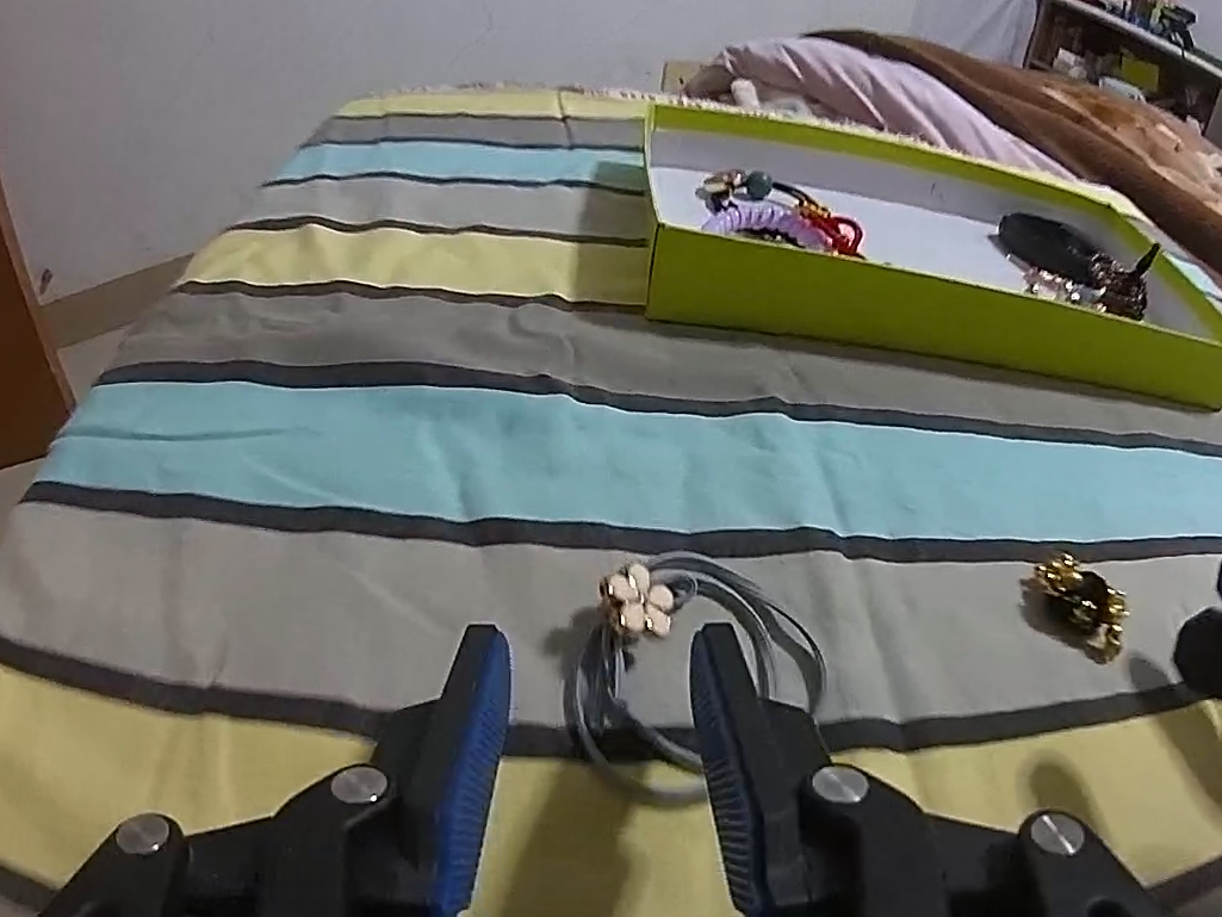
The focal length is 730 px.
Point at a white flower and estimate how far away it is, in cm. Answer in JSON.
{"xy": [637, 603], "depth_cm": 14.6}
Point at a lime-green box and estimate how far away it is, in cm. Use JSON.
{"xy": [942, 303], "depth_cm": 23.0}
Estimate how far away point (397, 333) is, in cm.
22.4
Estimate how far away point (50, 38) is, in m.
0.729
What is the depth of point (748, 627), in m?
0.159
